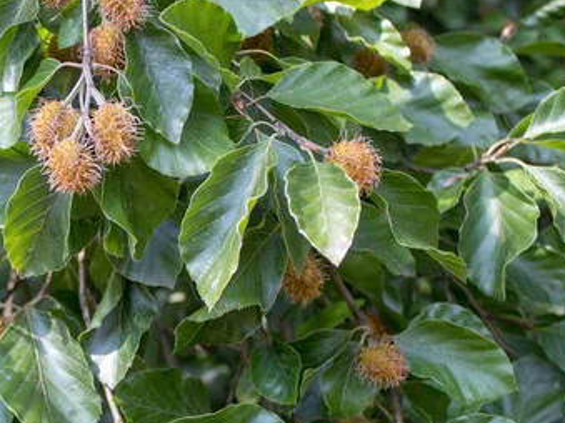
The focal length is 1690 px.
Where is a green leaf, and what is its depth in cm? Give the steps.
Location: (224, 217)
Edges: (199, 293), (262, 140)
Span in the image = √((262 − 199)² + (293 − 140)²) = 165 px
Actual span ≈ 7.2 cm
Depth = focal length × actual span / span in the image = 1690 × 7.2 / 165 = 73.7 cm
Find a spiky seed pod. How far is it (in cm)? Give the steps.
Location: (114, 132)
Edges: (114, 100), (115, 164)
Span in the image = √((115 − 114)² + (164 − 100)²) = 64 px
Actual span ≈ 2.8 cm
Depth = focal length × actual span / span in the image = 1690 × 2.8 / 64 = 73.9 cm
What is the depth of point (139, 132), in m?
0.76
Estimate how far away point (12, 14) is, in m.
0.81
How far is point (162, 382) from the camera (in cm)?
85.6
